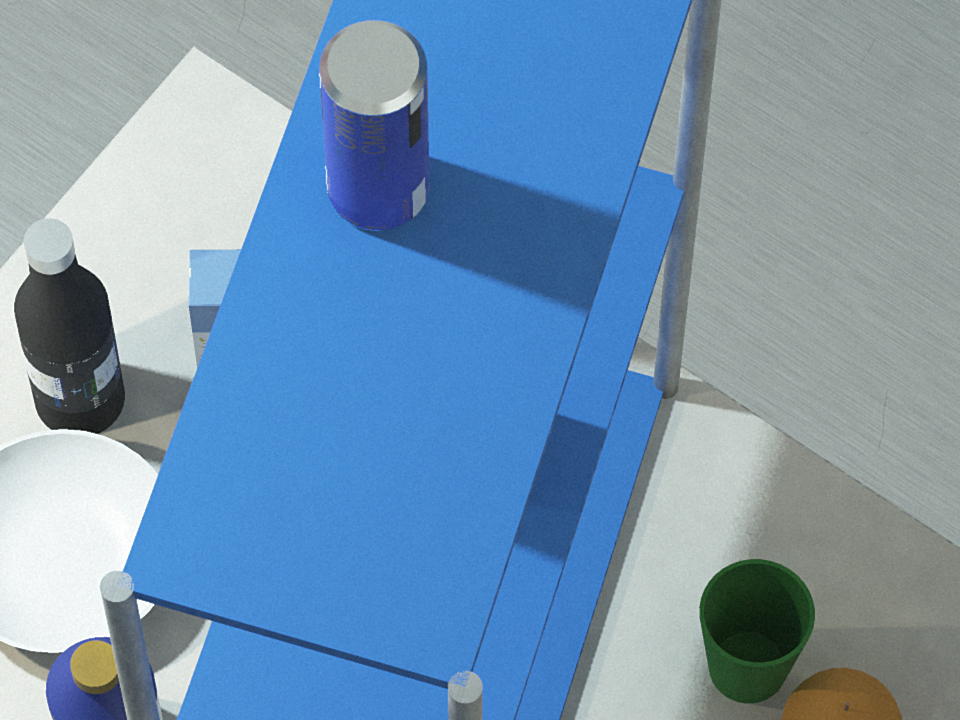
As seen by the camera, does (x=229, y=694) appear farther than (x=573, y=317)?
Yes

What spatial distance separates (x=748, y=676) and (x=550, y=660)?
0.139 meters

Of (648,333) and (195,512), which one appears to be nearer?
(195,512)

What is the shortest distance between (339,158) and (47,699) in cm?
60.0

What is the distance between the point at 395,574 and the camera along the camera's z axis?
2093 millimetres

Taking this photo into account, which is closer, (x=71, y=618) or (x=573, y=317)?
(x=573, y=317)

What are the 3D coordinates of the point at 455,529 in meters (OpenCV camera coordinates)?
(-0.012, 0.085, 2.104)

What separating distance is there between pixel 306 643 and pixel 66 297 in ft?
1.914

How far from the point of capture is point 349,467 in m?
2.118

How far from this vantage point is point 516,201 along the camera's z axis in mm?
2181

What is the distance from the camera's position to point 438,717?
7.768 feet

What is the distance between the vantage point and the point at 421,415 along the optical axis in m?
2.130

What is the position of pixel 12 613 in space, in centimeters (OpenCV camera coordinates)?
(-30.0, 16.3, 270.5)

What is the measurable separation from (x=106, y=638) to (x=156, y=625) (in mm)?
112

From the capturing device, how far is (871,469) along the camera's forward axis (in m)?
3.581

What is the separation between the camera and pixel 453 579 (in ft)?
6.864

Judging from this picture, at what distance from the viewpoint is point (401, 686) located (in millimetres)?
2376
